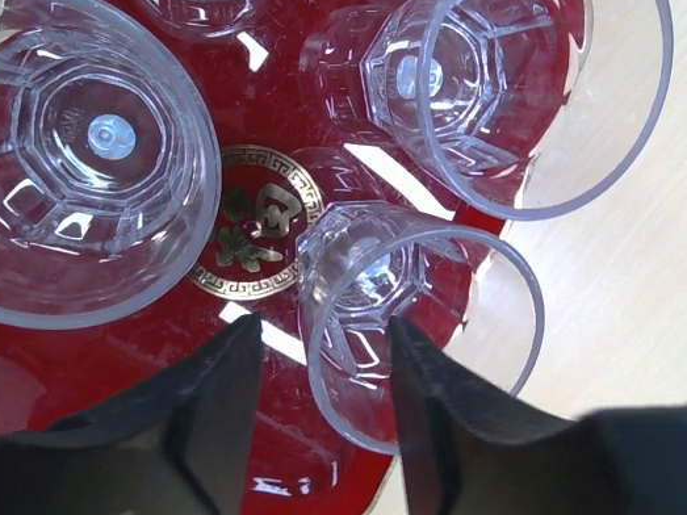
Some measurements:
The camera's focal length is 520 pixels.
### What's nearer the camera in this picture, pixel column 268, row 33 or pixel column 230, row 390?
Pixel column 230, row 390.

### How far away does pixel column 244, row 248 sit from the point where this was shot?
18.1 centimeters.

### Which one's further back, pixel column 413, row 271 or pixel column 214, row 457?
That's pixel column 413, row 271.

### Pixel column 466, row 196 is how far from the camera?
11.6 centimeters from the camera.

### Let me know the depth of pixel column 22, row 481.
Maybe 4.7 centimeters.

